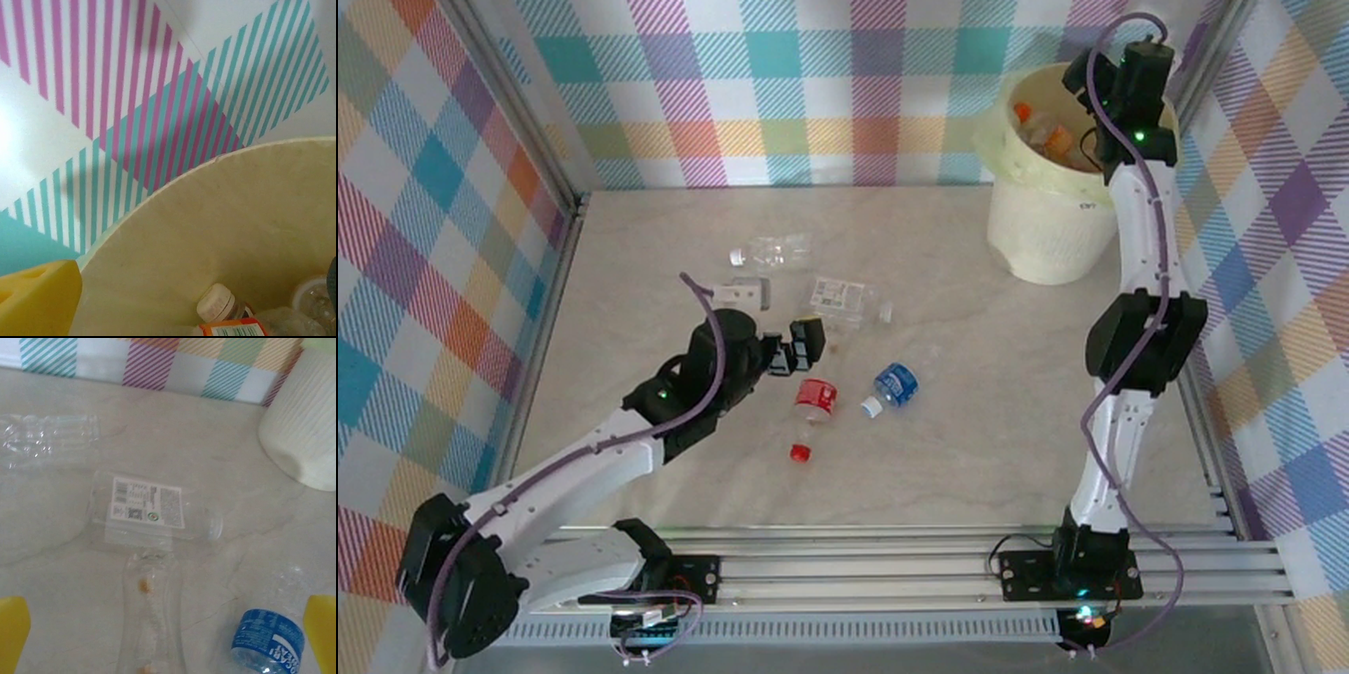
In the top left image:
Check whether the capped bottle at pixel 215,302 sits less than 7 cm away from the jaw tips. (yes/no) no
